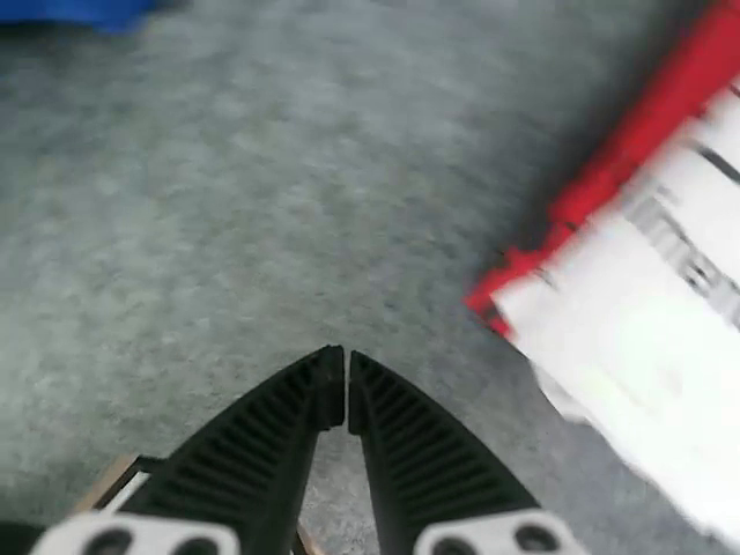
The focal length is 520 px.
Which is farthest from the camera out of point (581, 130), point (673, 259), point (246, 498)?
point (581, 130)

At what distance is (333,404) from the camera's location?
0.121 meters

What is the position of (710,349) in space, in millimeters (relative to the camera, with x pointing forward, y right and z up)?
(206, 129, -28)

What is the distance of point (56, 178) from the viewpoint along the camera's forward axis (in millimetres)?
223

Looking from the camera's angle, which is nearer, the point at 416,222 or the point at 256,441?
the point at 256,441

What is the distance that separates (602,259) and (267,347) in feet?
0.505

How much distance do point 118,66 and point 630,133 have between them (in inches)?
8.17

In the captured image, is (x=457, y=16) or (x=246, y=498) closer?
(x=246, y=498)

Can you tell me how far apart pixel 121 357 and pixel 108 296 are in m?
0.031

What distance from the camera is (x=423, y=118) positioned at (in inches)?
8.87

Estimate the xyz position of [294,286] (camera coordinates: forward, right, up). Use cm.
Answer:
(24.3, -4.1, -0.4)

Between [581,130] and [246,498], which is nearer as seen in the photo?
[246,498]

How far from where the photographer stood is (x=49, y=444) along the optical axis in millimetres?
259

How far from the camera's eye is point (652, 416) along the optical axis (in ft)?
0.671

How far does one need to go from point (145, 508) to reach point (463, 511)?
0.048 m

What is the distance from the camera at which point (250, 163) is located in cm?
22.6

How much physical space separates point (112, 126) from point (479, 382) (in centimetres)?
20.4

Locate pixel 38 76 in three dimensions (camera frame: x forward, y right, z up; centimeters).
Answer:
(21.2, -13.9, 8.2)

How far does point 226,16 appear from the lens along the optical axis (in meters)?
0.210

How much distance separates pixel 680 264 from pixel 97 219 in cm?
24.2

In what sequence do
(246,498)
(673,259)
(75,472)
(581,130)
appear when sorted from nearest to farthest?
(246,498) → (673,259) → (581,130) → (75,472)

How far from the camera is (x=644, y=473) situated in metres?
0.210

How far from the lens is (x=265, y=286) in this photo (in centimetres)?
24.2
